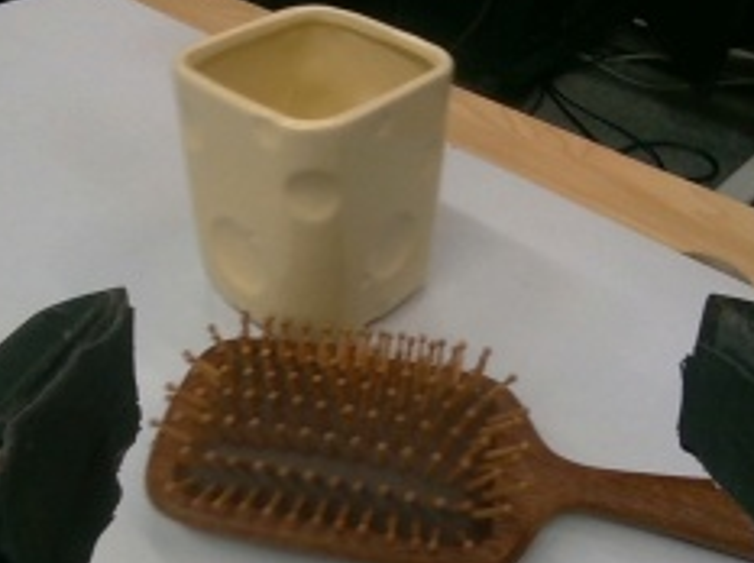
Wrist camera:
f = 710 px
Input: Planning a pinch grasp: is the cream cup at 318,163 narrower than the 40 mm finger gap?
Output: no
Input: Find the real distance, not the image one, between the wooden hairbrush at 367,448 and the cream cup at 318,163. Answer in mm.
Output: That's roughly 92 mm.
